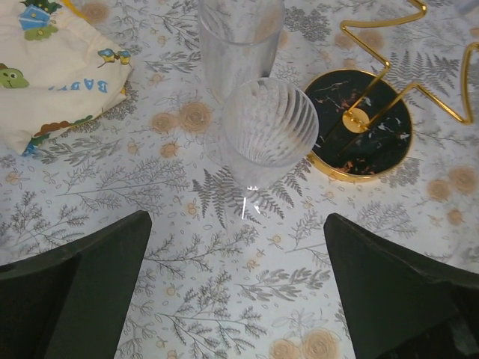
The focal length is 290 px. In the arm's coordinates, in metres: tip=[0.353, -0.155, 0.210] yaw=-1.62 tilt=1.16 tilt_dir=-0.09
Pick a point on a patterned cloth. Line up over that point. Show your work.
Patterned cloth: pixel (251, 295)
Where the gripper would land: (222, 247)
Error right in the picture ≈ 0.036 m
Error up in the picture ≈ -0.052 m
Picture right, in the arm's axes = (cos(yaw), sin(yaw)) = (cos(-1.62), sin(-1.62)) = (-0.049, -0.999)
Picture up, in the arm's axes = (-sin(yaw), cos(yaw)) = (0.999, -0.049)
Move = error right × picture right + error up × picture up = 0.036 × (-0.049, -0.999) + (-0.052) × (0.999, -0.049) = (-0.054, -0.033) m
Goal = tip + move = (0.353, -0.155) + (-0.054, -0.033) = (0.299, -0.188) m
Distance to move = √((-0.054)² + (-0.033)²) = 0.063 m
Already lined up (within 0.02 m)? 0.063 ≥ 0.02, so no
